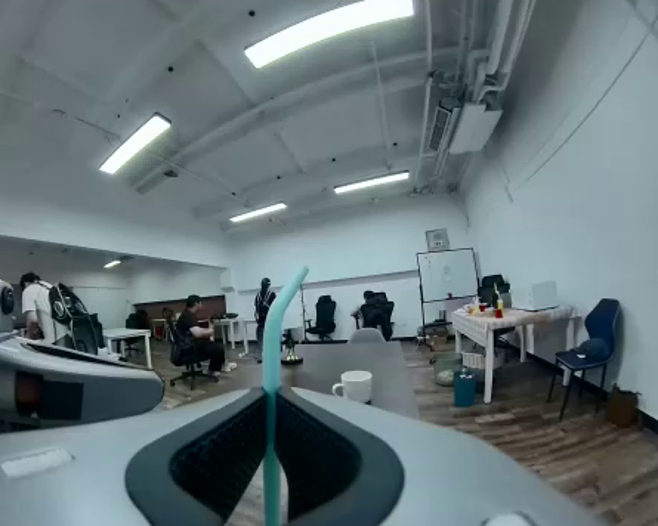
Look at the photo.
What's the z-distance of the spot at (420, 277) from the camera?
3.99 metres.
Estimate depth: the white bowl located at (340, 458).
No white bowl in view, so I can't say.
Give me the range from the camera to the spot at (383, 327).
About 3.45 metres from the camera.
